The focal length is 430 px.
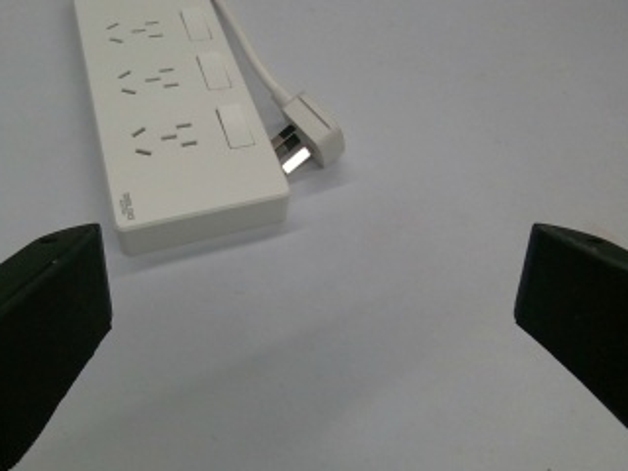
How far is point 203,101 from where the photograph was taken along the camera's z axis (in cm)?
23.2

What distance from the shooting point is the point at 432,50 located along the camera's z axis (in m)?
0.336

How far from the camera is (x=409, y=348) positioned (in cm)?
20.9

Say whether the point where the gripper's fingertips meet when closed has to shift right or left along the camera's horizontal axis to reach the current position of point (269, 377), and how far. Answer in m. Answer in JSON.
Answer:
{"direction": "left", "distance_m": 0.022}

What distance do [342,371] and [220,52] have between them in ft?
0.648

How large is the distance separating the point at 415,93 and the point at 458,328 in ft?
0.558

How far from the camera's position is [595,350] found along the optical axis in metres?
0.078

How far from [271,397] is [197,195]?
0.099m

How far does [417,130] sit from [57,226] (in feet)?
0.727

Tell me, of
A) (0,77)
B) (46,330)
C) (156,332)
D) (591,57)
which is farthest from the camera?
(591,57)

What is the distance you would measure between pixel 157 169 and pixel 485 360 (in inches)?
7.31

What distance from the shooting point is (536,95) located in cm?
33.1

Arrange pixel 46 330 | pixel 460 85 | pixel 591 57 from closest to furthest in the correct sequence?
1. pixel 46 330
2. pixel 460 85
3. pixel 591 57

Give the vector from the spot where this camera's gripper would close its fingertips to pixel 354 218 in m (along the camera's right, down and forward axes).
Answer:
(0.020, -0.011, 0.129)

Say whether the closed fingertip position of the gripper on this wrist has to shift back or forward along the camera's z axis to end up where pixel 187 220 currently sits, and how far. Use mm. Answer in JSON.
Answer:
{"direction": "forward", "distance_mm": 84}

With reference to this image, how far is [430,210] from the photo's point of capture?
25.4 cm

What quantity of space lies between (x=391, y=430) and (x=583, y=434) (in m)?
0.094

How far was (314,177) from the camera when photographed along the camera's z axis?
25.0 cm

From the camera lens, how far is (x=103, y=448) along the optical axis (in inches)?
6.38

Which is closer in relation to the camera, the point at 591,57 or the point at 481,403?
the point at 481,403

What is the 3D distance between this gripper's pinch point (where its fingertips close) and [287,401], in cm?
10.2

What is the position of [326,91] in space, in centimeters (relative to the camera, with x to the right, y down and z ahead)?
(0.8, -9.7, 28.9)

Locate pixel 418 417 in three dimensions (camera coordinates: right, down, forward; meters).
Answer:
(0.047, 0.081, 0.194)

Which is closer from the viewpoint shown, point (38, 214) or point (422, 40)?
point (38, 214)

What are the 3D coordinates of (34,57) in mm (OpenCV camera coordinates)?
(-177, -112, 256)

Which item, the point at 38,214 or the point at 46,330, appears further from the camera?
the point at 38,214

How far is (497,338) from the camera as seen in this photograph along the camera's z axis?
0.726 ft
